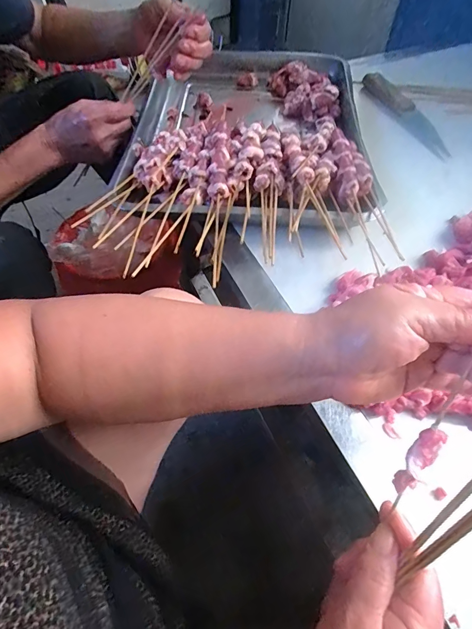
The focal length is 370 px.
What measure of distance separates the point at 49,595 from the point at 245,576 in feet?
2.110

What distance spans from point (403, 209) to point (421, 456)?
0.363 meters

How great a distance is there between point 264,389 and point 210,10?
2.069 meters

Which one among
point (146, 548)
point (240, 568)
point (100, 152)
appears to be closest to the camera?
point (146, 548)

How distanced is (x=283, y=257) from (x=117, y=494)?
30.6 centimetres

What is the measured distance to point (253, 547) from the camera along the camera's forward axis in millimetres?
748

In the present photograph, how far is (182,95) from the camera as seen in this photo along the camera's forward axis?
0.624 metres

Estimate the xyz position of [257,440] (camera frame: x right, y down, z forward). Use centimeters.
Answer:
(5.0, 28.9, 84.0)

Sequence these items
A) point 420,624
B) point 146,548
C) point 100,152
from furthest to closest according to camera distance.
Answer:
1. point 100,152
2. point 146,548
3. point 420,624

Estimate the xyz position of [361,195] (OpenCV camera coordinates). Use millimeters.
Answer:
(151, -143, 439)

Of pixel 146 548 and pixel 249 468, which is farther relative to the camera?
pixel 249 468

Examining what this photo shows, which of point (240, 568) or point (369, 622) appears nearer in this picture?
point (369, 622)

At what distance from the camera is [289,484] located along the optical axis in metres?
0.791

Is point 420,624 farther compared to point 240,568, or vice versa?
point 240,568

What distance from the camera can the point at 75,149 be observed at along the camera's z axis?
508 millimetres

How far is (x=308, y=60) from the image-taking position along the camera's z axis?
62.2 cm

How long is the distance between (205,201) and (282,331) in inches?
9.75

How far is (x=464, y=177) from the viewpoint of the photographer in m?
0.524

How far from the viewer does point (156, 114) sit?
1.894 ft

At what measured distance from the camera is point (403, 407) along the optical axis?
0.330 meters

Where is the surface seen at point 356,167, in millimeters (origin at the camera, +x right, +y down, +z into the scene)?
(147, -179, 446)

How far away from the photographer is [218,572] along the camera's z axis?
73.1 centimetres

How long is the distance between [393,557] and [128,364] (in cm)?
21.2
